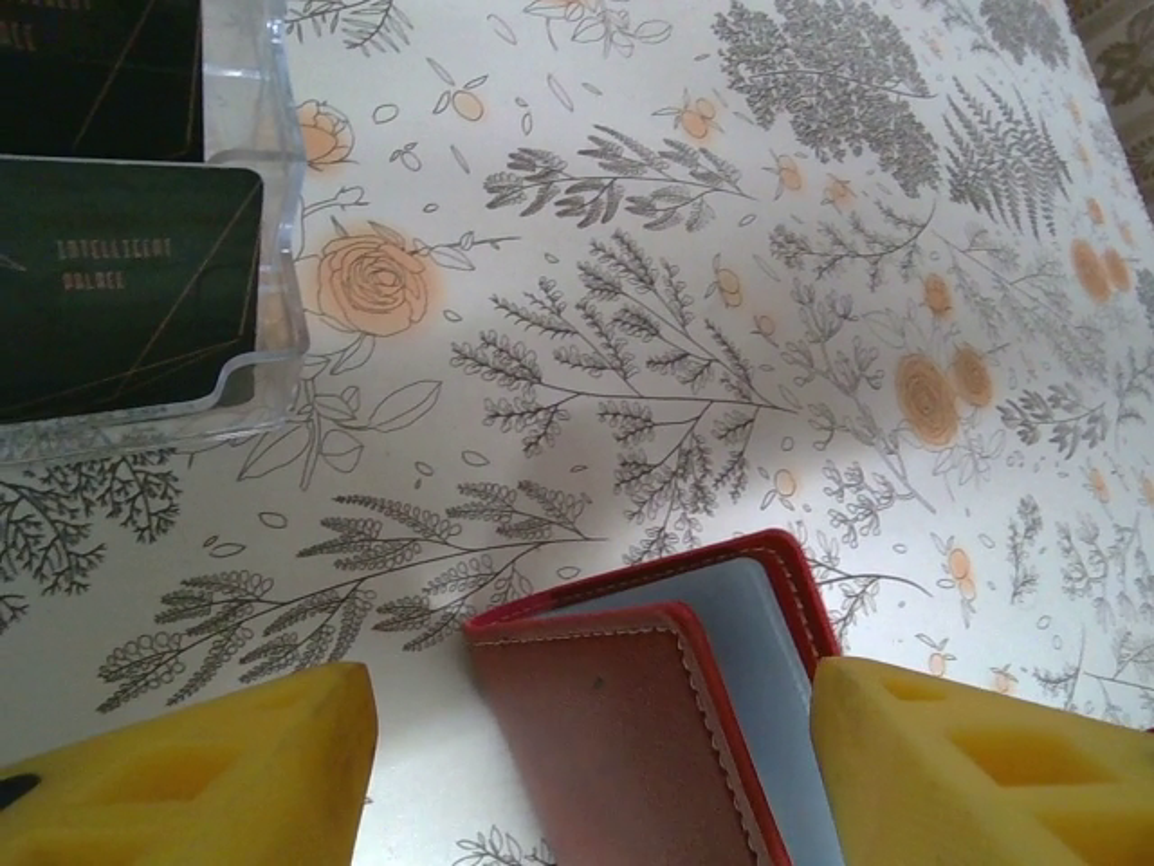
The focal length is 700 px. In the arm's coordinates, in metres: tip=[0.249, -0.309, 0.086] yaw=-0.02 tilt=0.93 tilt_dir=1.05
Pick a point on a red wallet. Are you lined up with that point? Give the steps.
Red wallet: pixel (646, 686)
Going straight down, the gripper lands at: (416, 686)
Gap right in the image ≈ 0.015 m
Gap up in the image ≈ 0.000 m
Image right, in the arm's axes = (cos(yaw), sin(yaw)) = (cos(-0.02), sin(-0.02)) = (1.000, -0.020)
Image up, in the arm's axes = (-sin(yaw), cos(yaw)) = (0.020, 1.000)
Move = gap right · image right + gap up · image up = 0.015 · (1.000, -0.020) + 0.000 · (0.020, 1.000) = (0.015, 0.000) m
Goal = tip + move = (0.249, -0.309) + (0.015, 0.000) = (0.264, -0.309) m
Length of the move = √(0.015² + 0.000²) = 0.015 m
Lined up (within 0.02 m)? 0.015 < 0.02, so yes
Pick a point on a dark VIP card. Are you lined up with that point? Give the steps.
Dark VIP card: pixel (130, 262)
Going straight down, the gripper lands at: (416, 686)
Gap right in the image ≈ -0.063 m
Gap up in the image ≈ 0.063 m
Image right, in the arm's axes = (cos(yaw), sin(yaw)) = (cos(-0.02), sin(-0.02)) = (1.000, -0.020)
Image up, in the arm's axes = (-sin(yaw), cos(yaw)) = (0.020, 1.000)
Move = gap right · image right + gap up · image up = -0.063 · (1.000, -0.020) + 0.063 · (0.020, 1.000) = (-0.062, 0.064) m
Goal = tip + move = (0.249, -0.309) + (-0.062, 0.064) = (0.187, -0.245) m
Length of the move = √((-0.062)² + 0.064²) = 0.089 m
Lined up (within 0.02 m)? 0.089 ≥ 0.02, so no
